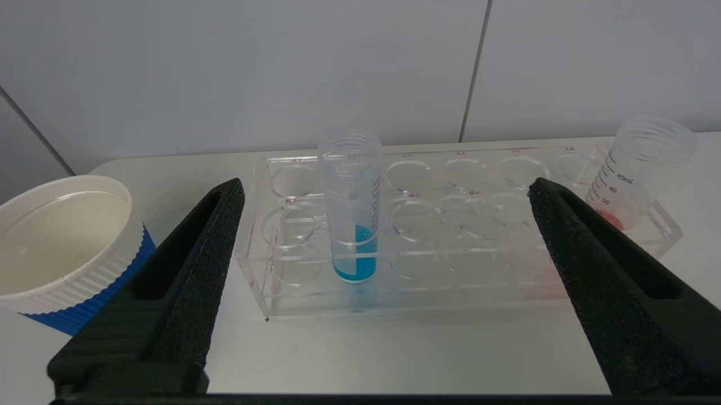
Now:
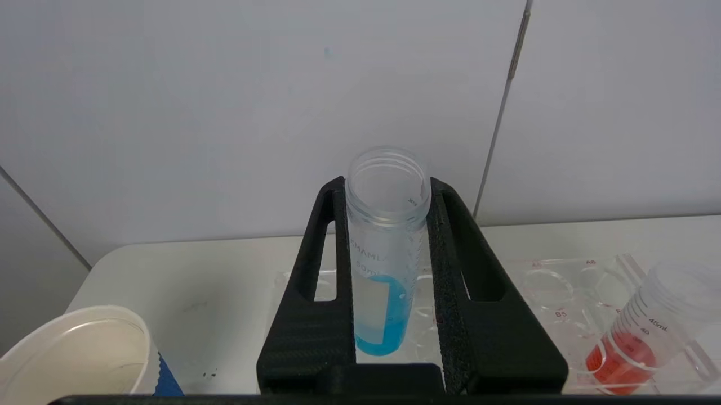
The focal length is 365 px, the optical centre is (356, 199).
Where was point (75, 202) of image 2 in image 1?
[62, 106]
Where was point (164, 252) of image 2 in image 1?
[154, 164]
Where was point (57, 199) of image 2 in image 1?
[44, 102]
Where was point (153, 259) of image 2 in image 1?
[143, 169]
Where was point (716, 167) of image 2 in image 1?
[704, 82]
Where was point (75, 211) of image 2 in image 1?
[63, 117]
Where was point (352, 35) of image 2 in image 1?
out of view
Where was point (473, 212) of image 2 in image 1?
[461, 128]
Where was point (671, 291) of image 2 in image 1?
[639, 140]
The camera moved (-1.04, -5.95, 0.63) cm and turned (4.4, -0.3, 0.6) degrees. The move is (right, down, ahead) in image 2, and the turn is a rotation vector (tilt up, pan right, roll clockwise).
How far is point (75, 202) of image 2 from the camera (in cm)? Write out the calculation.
In image 1: (62, 106)
Lens distortion: small
Without the rotation = (62, 106) rotated by (-4.4, 0.3, -0.6) degrees = (69, 139)
Shift in y = 139 - 202 = -63 px
Pixels from centre = 139 - 199 = -60 px
Depth = (focal length * move down - pixels from centre * move ahead) / shift = (365 * (-5.95) - (-60) * 0.63) / (-63) = (-2171.75 - (-37.8)) / (-63) = -2133.95 / (-63) = 33.9 cm
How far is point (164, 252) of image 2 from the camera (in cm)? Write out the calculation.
In image 1: (154, 164)
Lens distortion: small
Without the rotation = (154, 164) rotated by (-4.4, 0.3, -0.6) degrees = (157, 194)
Shift in y = 194 - 252 = -58 px
Pixels from centre = 194 - 199 = -5 px
Depth = (focal length * move down - pixels from centre * move ahead) / shift = (365 * (-5.95) - (-5) * 0.63) / (-58) = (-2171.75 - (-3.15)) / (-58) = -2168.6 / (-58) = 37.4 cm
